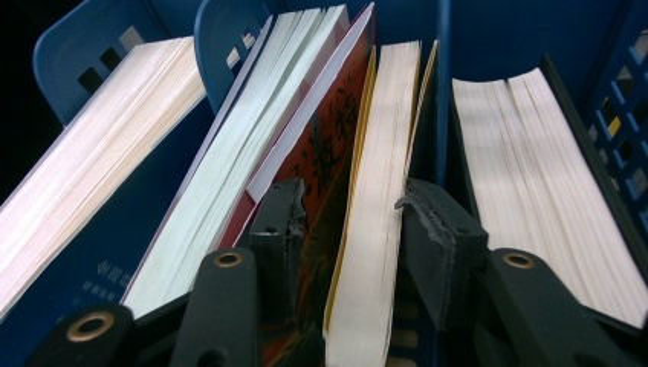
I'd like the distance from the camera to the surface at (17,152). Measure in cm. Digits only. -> 137.4
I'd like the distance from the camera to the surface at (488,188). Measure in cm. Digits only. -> 11.7
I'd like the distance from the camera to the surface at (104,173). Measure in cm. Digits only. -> 12.1
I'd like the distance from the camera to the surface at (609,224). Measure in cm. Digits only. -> 10.0
